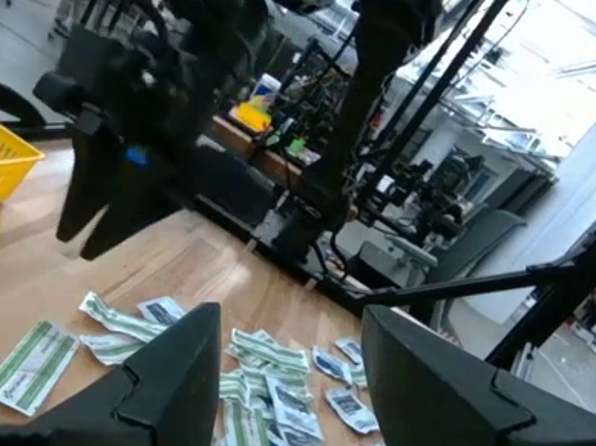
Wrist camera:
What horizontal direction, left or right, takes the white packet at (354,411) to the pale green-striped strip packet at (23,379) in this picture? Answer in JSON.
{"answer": "left"}

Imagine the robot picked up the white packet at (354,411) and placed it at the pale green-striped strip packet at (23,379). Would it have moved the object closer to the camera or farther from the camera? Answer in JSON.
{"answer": "closer"}

